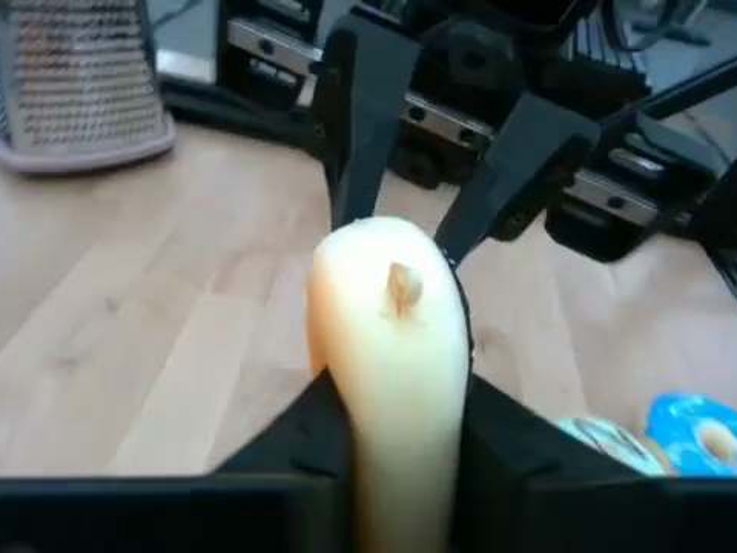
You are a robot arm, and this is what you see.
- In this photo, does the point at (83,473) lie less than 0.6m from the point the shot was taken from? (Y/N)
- Y
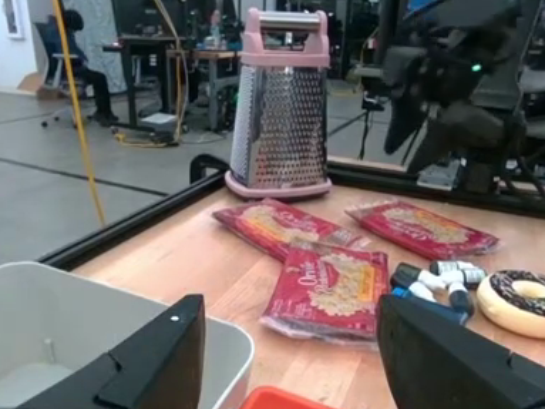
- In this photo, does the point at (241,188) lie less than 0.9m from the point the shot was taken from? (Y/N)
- Y
